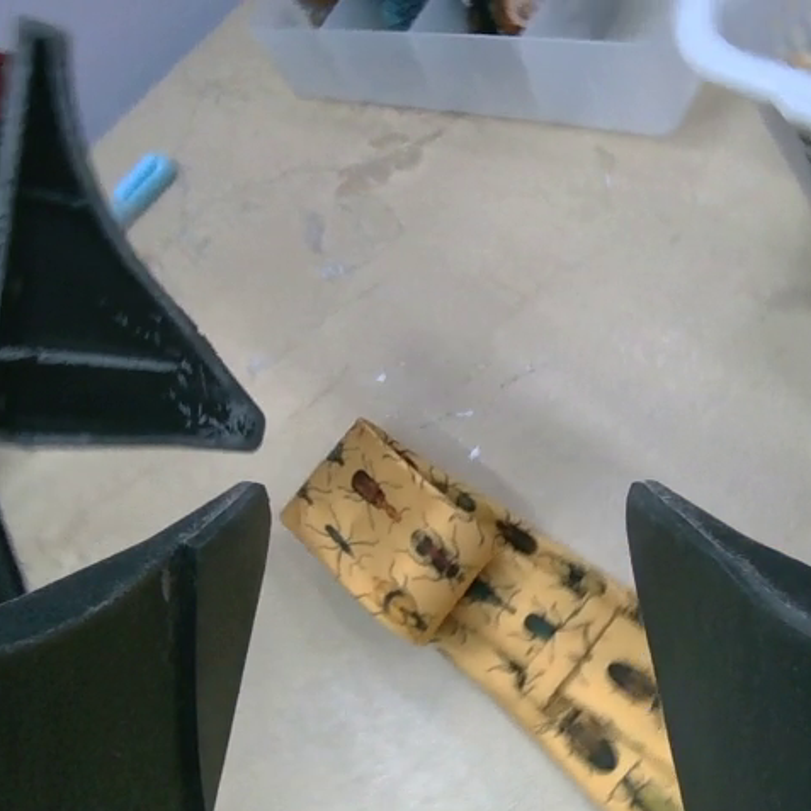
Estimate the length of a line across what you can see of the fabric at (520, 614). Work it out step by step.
Actual size ≈ 6.1 cm
Opposite edges: (469, 675), (572, 553)
Size in pixels = sqrt((572 - 469)^2 + (675 - 553)^2) = 160 px
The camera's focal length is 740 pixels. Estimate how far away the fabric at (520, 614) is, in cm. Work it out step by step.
Depth = focal length * actual size / size in pixels = 740 * 6.1 / 160 = 28.2 cm
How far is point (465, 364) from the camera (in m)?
0.357
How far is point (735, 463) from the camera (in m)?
0.284
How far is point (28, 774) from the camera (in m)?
0.066
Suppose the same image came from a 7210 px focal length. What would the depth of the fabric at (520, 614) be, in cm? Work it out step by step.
Depth = focal length * actual size / size in pixels = 7210 * 6.1 / 160 = 274.9 cm
